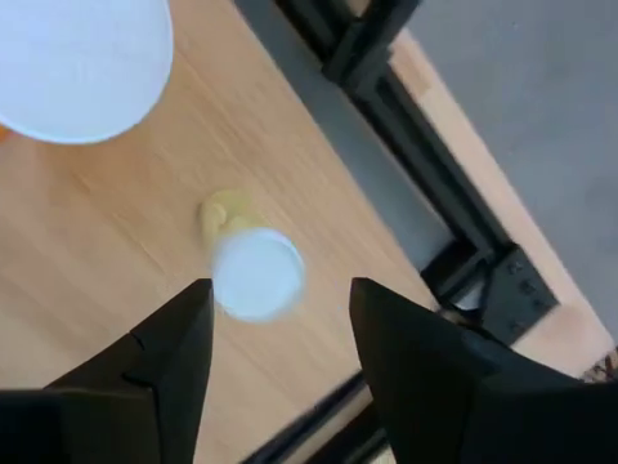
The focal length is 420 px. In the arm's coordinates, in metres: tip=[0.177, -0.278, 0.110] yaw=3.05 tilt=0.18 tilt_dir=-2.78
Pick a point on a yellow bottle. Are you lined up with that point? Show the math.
Yellow bottle: pixel (255, 272)
Going straight down, the gripper lands at: (283, 288)
Offset right in the picture ≈ -0.009 m
Offset up in the picture ≈ 0.005 m
Picture right, in the arm's axes = (cos(yaw), sin(yaw)) = (cos(3.05), sin(3.05)) = (-0.996, 0.091)
Picture up, in the arm's axes = (-sin(yaw), cos(yaw)) = (-0.091, -0.996)
Move = offset right * picture right + offset up * picture up = -0.009 * (-0.996, 0.091) + 0.005 * (-0.091, -0.996) = (0.009, -0.006) m
Target = tip + move = (0.177, -0.278) + (0.009, -0.006) = (0.186, -0.284) m
Distance to move = sqrt(0.009^2 + (-0.006)^2) = 0.011 m
Lined up (within 0.02 m)? 0.011 < 0.02, so yes
